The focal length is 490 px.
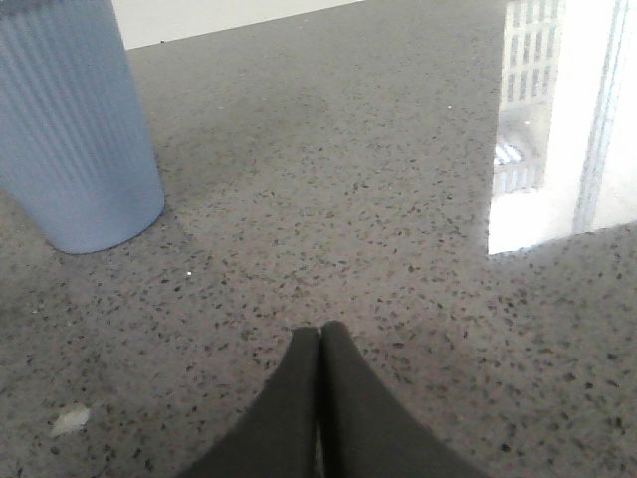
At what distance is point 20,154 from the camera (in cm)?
18.5

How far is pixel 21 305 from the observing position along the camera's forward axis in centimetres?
20.1

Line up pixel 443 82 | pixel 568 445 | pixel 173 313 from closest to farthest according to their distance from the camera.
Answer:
pixel 568 445, pixel 173 313, pixel 443 82

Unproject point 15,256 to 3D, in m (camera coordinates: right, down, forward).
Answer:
(-0.144, 0.013, 0.231)

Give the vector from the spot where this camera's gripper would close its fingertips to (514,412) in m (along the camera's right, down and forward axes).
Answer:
(0.052, 0.019, 0.017)

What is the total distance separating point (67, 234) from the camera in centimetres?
21.7

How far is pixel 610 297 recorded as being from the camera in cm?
16.2

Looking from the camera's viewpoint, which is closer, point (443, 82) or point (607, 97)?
point (607, 97)

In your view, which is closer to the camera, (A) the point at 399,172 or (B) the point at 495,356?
(B) the point at 495,356

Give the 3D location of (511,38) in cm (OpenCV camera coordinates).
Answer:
(14.3, -14.4, 37.3)

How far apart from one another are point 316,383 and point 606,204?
0.166 meters

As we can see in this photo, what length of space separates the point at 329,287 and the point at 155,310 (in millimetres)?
67

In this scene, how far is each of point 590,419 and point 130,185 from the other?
7.49 inches

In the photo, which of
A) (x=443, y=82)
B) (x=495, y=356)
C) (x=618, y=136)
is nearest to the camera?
(x=495, y=356)

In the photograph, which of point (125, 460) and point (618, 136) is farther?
point (618, 136)

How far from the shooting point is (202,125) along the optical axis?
32.2 cm

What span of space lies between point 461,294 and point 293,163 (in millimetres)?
126

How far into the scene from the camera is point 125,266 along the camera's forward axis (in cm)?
21.2

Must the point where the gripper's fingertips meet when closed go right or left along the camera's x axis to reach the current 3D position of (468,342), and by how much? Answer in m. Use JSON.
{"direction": "right", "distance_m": 0.046}

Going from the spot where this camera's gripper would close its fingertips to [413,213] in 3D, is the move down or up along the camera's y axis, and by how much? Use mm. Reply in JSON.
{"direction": "up", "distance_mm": 38}

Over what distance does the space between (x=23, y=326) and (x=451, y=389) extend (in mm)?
161

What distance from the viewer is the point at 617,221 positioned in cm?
19.1

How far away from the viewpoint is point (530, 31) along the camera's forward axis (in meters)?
0.379

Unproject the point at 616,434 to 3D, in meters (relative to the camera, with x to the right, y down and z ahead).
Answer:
(0.076, 0.053, 0.126)

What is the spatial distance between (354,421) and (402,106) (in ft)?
0.841

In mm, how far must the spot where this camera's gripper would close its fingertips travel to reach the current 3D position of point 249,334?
60

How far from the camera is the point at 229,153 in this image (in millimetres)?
284
